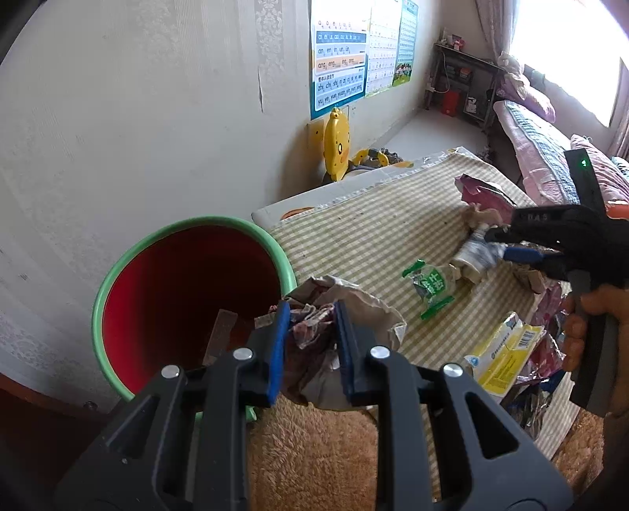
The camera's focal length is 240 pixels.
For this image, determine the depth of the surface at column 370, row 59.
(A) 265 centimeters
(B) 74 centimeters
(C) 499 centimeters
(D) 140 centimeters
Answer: (B) 74 centimeters
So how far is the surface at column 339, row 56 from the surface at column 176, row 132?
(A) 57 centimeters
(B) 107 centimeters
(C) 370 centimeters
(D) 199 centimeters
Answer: (A) 57 centimeters
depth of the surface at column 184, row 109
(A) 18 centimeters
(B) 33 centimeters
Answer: (B) 33 centimeters
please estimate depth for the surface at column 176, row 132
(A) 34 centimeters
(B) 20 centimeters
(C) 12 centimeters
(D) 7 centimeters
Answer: (A) 34 centimeters
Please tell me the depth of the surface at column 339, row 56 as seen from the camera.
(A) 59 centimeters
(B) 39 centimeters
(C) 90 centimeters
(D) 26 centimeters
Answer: (A) 59 centimeters
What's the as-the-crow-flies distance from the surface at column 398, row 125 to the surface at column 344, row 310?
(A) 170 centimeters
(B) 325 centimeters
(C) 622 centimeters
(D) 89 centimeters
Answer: (A) 170 centimeters
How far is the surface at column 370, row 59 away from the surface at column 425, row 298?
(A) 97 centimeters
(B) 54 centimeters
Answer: (A) 97 centimeters
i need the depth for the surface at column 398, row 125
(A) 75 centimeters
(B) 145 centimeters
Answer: (B) 145 centimeters
